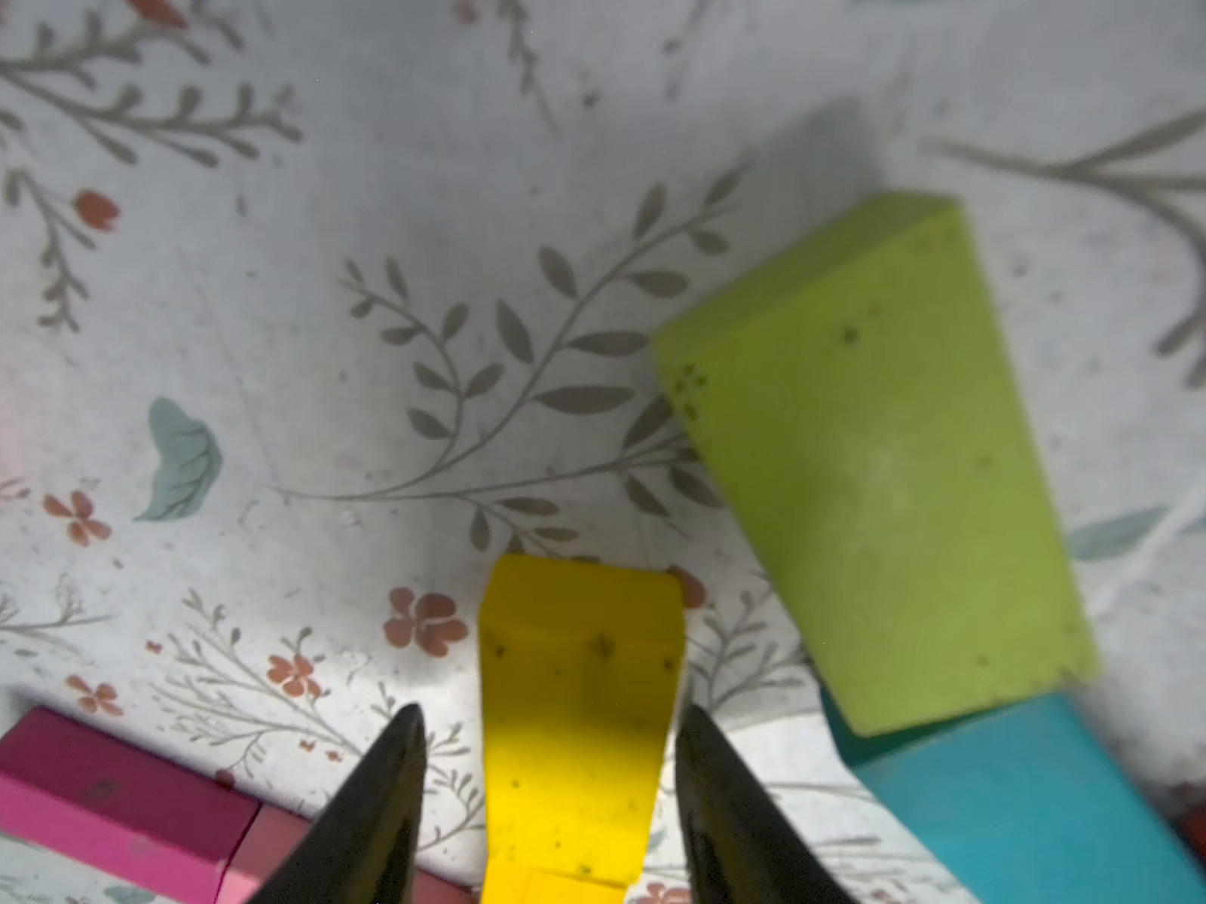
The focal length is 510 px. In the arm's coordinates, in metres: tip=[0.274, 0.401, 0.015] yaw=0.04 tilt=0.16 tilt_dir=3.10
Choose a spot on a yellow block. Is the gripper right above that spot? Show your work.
Yellow block: pixel (581, 687)
Going straight down, the gripper lands at: (560, 731)
Offset right in the picture: about 0.005 m
Offset up in the picture: about 0.025 m
Picture right, in the arm's axes = (cos(yaw), sin(yaw)) = (cos(0.04), sin(0.04)) = (0.999, 0.040)
Picture up, in the arm's axes = (-sin(yaw), cos(yaw)) = (-0.040, 0.999)
Move = offset right * picture right + offset up * picture up = 0.005 * (0.999, 0.040) + 0.025 * (-0.040, 0.999) = (0.004, 0.025) m
Target = tip + move = (0.274, 0.401) + (0.004, 0.025) = (0.278, 0.426) m
Distance to move = sqrt(0.004^2 + 0.025^2) = 0.025 m
Lined up (within 0.02 m)? 0.025 >= 0.02, so no
